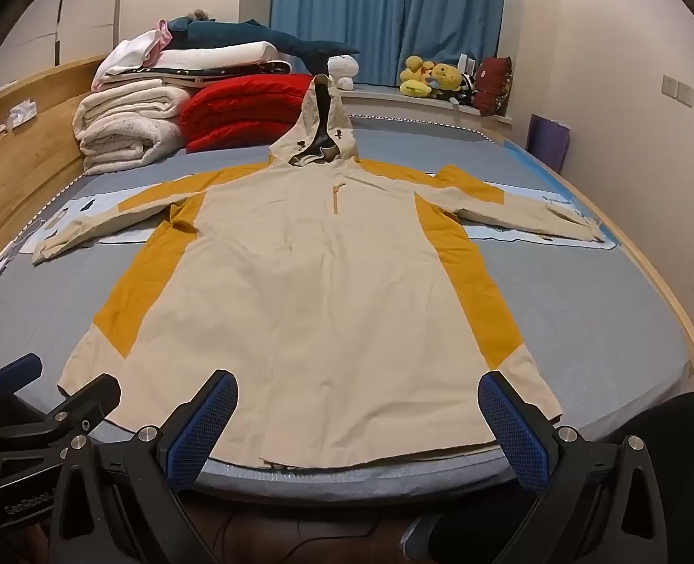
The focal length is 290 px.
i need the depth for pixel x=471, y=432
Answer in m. 0.224
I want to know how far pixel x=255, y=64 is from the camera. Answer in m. 0.779
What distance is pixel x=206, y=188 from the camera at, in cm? 58.7
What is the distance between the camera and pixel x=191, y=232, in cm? 47.0
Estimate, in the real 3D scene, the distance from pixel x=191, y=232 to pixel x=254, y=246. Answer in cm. 15.2
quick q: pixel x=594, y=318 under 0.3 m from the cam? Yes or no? No
